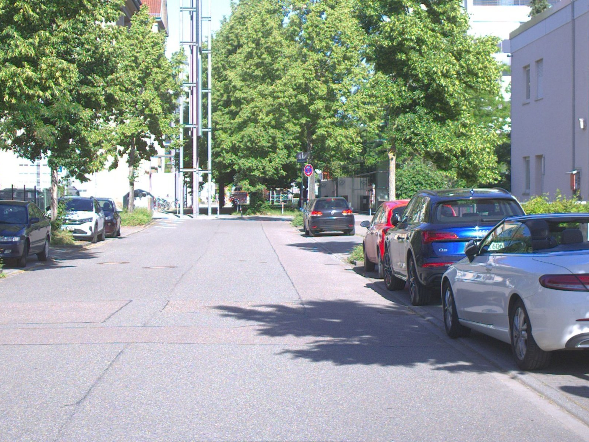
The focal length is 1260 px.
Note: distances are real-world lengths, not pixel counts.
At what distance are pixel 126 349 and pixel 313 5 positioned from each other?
50.3m

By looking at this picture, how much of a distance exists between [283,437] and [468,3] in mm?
22788

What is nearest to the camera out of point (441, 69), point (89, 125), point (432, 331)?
point (432, 331)

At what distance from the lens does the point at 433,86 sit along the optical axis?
1162 inches

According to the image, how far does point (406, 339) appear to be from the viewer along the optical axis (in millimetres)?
14320

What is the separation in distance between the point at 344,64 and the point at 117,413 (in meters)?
52.1

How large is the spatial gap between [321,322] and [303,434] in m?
7.60

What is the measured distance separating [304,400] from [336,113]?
171 ft

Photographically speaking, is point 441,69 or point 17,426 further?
point 441,69

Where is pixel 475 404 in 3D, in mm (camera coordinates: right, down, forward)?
(1409, 1412, 9829)

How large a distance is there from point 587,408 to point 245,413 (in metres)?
2.61

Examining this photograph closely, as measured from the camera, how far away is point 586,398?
10.1 m

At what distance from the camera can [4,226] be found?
27.7 m

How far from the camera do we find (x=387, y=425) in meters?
8.92

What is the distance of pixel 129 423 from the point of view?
8574 millimetres

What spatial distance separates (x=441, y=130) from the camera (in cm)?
2900

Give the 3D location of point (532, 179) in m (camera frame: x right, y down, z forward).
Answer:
(9.69, -1.67, 51.68)

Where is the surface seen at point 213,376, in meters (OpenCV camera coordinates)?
(-0.71, 1.36, 11.10)

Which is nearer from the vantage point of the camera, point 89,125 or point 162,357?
point 162,357

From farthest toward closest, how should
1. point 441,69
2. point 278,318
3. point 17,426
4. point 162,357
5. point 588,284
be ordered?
1. point 441,69
2. point 278,318
3. point 162,357
4. point 588,284
5. point 17,426

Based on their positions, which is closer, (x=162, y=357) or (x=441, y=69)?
(x=162, y=357)

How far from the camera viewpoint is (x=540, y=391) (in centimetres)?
1053

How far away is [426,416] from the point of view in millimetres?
9270
